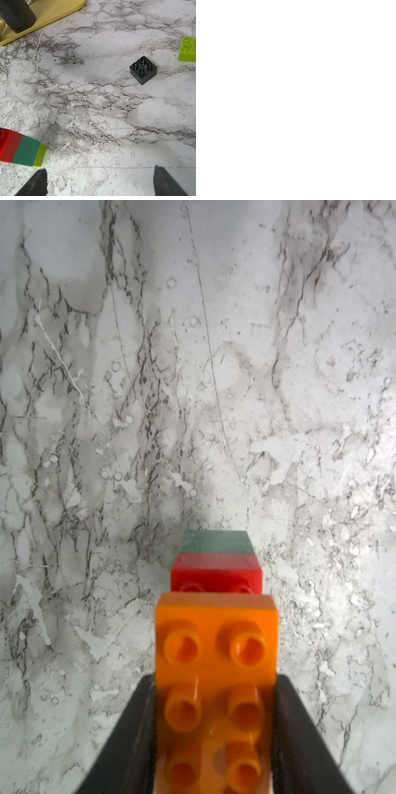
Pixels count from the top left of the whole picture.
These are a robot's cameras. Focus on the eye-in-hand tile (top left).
A gripper closing on the black brick at pixel x=142, y=69 needs an opening of about 0.037 meters.
The distance between the camera and the black brick at pixel x=142, y=69 comes out to 0.252 meters.
Seen from the camera, the lime brick at pixel x=191, y=49 lies at a depth of 0.243 meters.
